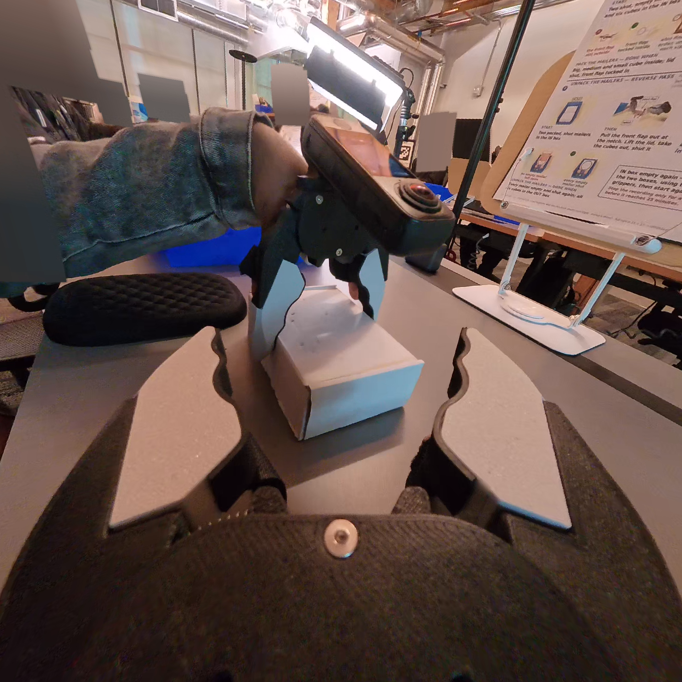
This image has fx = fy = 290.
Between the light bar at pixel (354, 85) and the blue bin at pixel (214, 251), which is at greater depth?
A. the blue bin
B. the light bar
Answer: B.
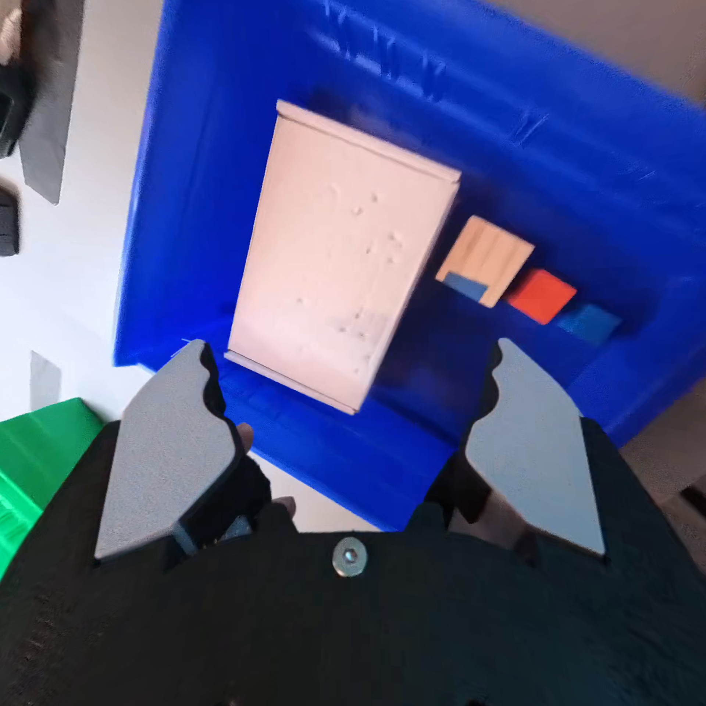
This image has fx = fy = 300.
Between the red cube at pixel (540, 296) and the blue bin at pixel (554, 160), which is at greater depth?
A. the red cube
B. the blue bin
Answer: A.
